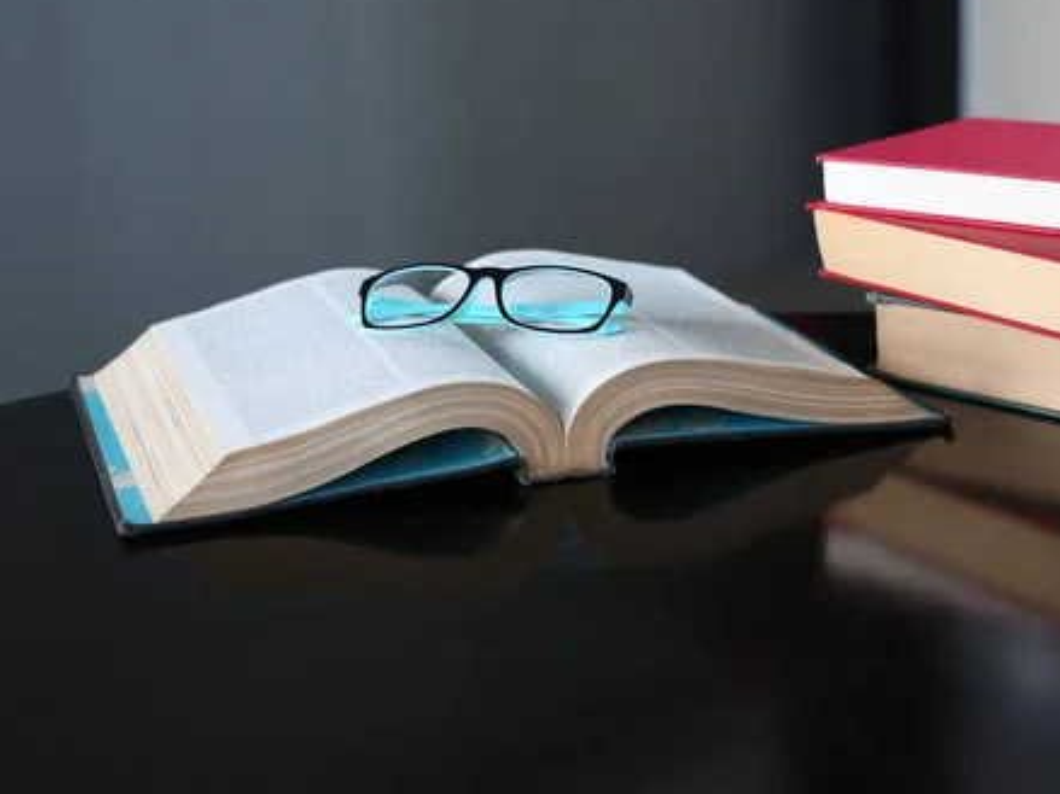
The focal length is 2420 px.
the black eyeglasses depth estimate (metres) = 1.191
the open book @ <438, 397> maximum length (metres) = 0.385
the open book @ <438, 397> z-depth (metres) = 1.059
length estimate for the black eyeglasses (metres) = 0.132
